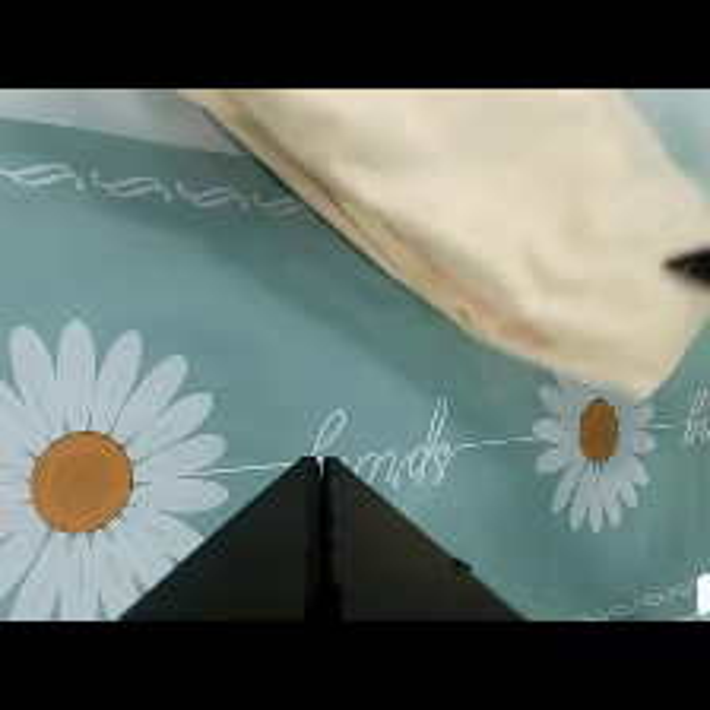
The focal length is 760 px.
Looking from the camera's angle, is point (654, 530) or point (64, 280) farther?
point (654, 530)

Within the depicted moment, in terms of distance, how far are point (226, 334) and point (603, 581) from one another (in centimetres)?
29.4

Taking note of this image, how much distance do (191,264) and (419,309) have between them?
0.12 meters

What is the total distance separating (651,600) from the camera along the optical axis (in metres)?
0.49

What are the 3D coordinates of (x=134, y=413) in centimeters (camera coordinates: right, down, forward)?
(-7.6, 1.8, 29.4)

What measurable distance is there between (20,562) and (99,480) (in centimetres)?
3.9

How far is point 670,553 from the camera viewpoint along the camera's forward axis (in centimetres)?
50.8

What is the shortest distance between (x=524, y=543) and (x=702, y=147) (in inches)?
12.26

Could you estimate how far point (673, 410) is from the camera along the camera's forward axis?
1.676 feet

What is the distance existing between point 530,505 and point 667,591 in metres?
0.15

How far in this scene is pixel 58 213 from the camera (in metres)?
0.28

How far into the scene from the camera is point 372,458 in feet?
1.18

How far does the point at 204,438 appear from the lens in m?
0.31

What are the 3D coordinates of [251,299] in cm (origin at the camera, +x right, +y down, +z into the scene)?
(-3.4, -2.9, 32.5)

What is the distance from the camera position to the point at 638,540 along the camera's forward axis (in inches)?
19.18

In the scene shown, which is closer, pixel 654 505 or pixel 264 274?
pixel 264 274

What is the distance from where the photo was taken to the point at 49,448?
0.28 meters

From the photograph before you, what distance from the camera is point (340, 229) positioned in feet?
1.15

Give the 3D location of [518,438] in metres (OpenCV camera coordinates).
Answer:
(0.103, 0.040, 0.420)

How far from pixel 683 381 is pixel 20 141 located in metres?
0.44

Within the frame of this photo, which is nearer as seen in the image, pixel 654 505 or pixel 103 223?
pixel 103 223
